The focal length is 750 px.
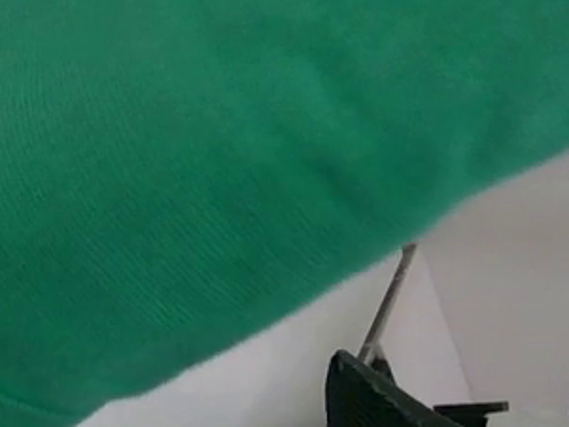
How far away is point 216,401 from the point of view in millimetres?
475

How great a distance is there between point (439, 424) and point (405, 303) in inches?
27.71

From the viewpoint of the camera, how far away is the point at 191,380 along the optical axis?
17.96 inches

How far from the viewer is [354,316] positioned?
0.694 m

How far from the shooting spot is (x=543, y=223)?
81.7cm

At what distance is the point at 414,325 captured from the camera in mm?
812

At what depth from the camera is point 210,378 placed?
47.5 cm

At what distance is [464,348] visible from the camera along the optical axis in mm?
915

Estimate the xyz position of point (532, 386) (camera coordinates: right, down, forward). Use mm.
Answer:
(287, 205, 910)

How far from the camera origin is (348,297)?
2.276ft

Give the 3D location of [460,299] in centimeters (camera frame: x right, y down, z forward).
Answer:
(19.8, 10.0, 88.7)

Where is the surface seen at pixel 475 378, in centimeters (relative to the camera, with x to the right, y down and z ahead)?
(22.7, 20.2, 93.0)

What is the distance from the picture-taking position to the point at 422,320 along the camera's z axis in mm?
840
